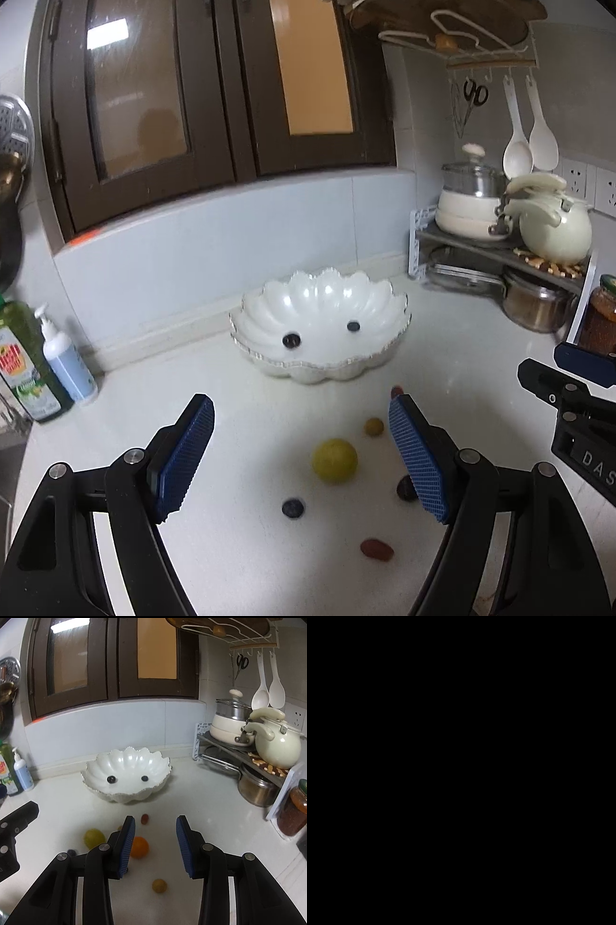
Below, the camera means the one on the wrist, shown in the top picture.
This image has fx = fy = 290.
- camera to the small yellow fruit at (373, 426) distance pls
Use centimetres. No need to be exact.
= 31
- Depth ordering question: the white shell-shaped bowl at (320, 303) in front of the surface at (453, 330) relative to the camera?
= No
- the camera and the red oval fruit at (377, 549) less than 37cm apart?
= Yes
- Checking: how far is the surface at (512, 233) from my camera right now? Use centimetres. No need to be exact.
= 48
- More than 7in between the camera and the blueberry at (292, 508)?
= Yes
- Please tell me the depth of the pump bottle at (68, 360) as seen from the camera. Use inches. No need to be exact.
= 14
